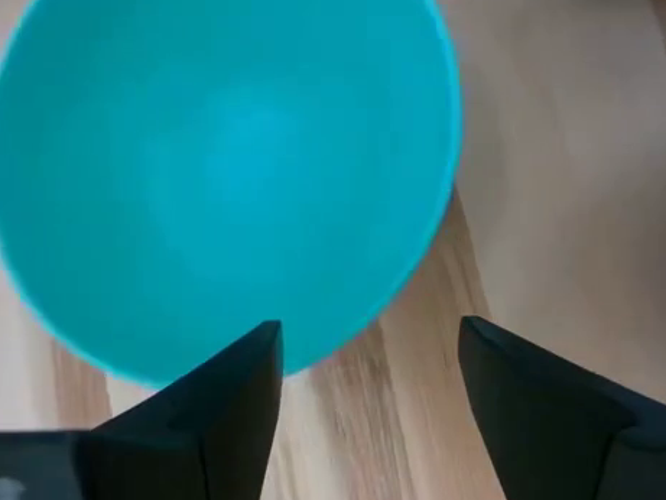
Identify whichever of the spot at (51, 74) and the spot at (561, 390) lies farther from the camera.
spot at (51, 74)
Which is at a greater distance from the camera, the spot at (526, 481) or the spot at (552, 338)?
spot at (552, 338)
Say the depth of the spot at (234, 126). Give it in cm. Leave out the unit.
20.2
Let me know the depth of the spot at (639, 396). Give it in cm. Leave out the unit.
6.7
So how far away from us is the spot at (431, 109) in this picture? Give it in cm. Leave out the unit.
13.6
